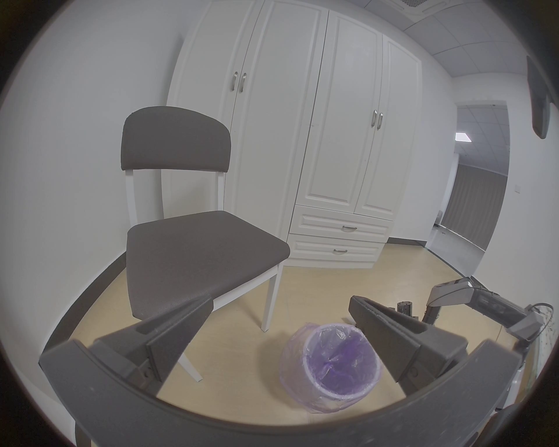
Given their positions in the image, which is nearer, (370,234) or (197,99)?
(197,99)

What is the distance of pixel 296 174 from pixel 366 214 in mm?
554

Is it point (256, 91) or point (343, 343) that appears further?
point (256, 91)

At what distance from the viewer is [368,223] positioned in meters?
0.949

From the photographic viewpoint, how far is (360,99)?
25.12 inches

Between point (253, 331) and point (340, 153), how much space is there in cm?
99.2

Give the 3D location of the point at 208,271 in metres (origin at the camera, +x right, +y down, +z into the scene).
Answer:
(-0.137, 0.091, 0.269)

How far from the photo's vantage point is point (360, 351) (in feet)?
1.106

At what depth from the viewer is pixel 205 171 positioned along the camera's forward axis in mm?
737

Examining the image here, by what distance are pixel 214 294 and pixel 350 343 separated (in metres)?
0.443

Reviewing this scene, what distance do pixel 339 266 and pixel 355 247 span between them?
19.2cm

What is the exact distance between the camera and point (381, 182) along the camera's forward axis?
848 millimetres

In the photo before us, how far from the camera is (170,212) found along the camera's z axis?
79.6 cm

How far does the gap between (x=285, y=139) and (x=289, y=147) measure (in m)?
0.048

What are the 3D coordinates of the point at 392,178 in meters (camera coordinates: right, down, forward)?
(0.766, -0.308, 0.840)

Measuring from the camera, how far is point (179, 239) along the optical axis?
0.341 meters

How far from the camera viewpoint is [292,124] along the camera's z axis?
68.7 cm

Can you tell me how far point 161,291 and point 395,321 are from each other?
0.966 ft

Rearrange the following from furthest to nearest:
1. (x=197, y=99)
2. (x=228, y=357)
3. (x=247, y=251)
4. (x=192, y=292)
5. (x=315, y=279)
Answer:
(x=315, y=279) > (x=197, y=99) > (x=228, y=357) > (x=247, y=251) > (x=192, y=292)

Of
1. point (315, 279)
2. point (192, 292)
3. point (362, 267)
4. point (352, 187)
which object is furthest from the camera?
point (362, 267)

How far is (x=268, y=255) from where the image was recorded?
1.182ft

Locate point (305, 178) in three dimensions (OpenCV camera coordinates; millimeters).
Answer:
(149, -253, 807)

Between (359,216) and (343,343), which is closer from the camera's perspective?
(343,343)
